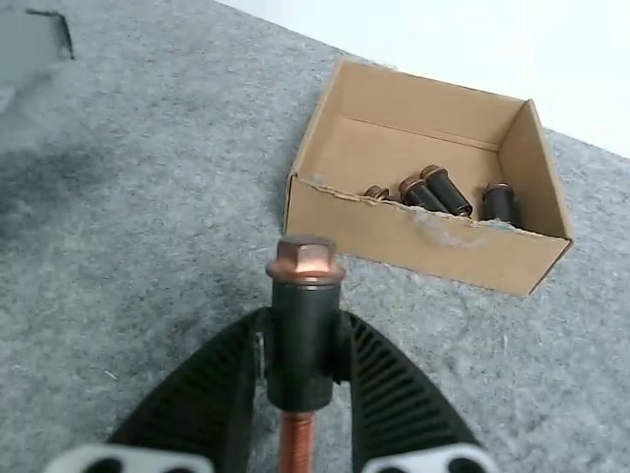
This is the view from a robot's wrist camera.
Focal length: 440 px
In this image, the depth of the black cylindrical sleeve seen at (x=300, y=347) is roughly 11 cm.
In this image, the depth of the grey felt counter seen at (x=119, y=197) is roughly 27 cm.
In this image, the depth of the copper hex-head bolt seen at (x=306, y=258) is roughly 11 cm.
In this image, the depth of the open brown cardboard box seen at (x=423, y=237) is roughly 24 cm.
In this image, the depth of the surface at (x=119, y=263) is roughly 24 cm.
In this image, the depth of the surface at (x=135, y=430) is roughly 8 cm.
